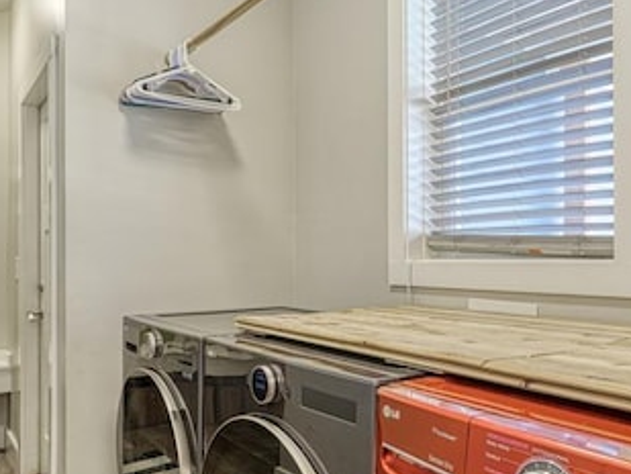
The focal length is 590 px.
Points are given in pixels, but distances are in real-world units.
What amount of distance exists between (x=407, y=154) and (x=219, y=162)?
834 mm

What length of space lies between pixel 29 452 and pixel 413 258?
7.70ft

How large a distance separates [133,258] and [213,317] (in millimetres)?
462

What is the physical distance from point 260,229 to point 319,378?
1.55 meters

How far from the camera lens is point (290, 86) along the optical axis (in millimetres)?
2653

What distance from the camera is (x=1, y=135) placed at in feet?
11.7

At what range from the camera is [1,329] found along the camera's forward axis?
3.51m

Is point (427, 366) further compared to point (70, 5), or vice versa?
point (70, 5)

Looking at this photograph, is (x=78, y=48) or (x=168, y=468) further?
(x=78, y=48)

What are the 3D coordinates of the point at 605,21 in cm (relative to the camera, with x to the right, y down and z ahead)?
(75, -56, 154)

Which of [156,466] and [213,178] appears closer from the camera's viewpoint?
[156,466]

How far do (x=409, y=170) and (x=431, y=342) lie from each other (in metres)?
1.03

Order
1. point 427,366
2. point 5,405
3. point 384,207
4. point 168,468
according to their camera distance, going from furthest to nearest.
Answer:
point 5,405, point 384,207, point 168,468, point 427,366

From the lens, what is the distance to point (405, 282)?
79.1 inches

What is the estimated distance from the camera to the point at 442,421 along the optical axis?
809mm

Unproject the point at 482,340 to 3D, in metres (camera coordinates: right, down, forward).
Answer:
(0.33, 0.21, 1.15)

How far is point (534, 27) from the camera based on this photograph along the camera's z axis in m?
1.72

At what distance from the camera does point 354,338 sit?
45.2 inches

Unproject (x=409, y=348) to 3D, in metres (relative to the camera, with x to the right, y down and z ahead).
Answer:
(0.16, 0.20, 1.02)

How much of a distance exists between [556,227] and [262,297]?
4.26 ft

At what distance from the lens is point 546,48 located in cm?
169

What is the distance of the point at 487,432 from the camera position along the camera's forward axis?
747 millimetres

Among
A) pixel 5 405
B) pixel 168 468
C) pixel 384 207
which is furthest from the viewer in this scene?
pixel 5 405
